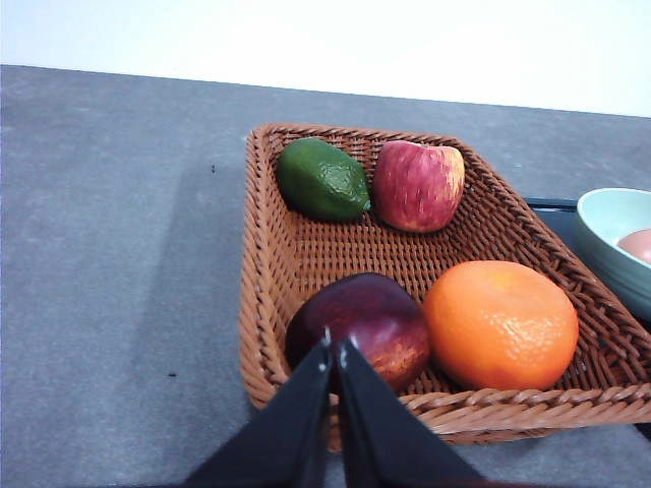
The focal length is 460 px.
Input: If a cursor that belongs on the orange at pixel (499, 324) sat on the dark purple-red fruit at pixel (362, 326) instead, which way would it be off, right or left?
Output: Left.
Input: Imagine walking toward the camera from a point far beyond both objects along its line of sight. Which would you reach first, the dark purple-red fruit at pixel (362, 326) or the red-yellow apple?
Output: The red-yellow apple.
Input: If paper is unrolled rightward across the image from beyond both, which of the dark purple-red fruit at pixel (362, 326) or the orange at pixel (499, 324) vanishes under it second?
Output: The orange.
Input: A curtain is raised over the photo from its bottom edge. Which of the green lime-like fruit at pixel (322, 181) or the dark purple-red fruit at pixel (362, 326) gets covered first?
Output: The dark purple-red fruit.
